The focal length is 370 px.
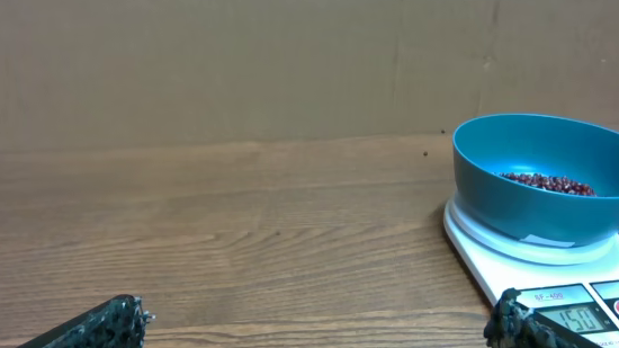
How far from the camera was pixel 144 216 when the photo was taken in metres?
0.436

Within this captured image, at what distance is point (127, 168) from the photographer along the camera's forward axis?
55.4cm

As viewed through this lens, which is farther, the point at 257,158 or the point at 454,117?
the point at 454,117

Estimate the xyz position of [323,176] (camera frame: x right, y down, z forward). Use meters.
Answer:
(0.020, 0.003, 0.502)

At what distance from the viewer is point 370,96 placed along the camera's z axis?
593mm

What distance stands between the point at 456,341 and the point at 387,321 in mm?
53

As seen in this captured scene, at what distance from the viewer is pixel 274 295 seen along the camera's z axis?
318 mm

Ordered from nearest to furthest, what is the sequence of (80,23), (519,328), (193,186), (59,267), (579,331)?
(519,328) < (579,331) < (59,267) < (193,186) < (80,23)

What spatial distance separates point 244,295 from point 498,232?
9.01 inches

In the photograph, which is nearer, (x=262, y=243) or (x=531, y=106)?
(x=262, y=243)

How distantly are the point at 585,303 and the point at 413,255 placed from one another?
0.141 metres

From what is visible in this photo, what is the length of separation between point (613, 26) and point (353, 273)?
57.7 cm

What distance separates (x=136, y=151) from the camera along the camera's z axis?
607 millimetres

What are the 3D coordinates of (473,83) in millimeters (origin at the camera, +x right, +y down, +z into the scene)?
(266, -146, 589)

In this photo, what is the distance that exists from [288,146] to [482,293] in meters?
0.370

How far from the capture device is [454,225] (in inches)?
14.05

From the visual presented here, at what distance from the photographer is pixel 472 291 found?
0.310 meters

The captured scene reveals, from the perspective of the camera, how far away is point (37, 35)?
21.09 inches

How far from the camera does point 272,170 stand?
1.724 ft

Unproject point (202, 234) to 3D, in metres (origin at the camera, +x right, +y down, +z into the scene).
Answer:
(-0.117, 0.067, 0.401)

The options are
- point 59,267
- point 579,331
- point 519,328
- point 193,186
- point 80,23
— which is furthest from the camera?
point 80,23

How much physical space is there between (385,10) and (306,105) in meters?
0.182

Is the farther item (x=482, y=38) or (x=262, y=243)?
(x=482, y=38)
